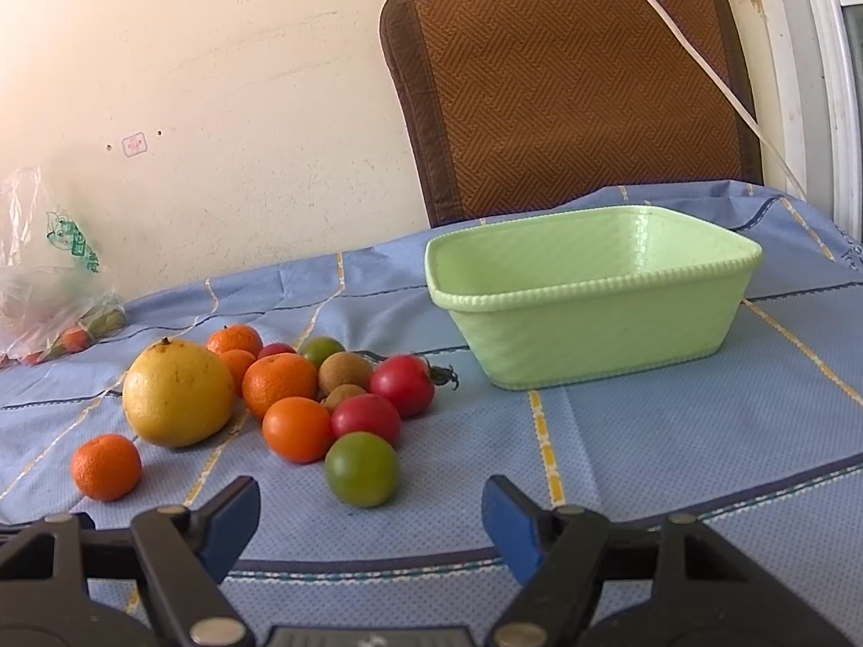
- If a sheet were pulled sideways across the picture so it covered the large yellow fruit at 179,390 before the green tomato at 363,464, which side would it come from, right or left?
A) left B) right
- A
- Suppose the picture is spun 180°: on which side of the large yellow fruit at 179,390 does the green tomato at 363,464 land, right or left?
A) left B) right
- A
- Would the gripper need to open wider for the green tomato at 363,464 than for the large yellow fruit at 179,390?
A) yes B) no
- B
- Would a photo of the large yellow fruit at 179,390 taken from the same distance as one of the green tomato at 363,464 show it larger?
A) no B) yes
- B
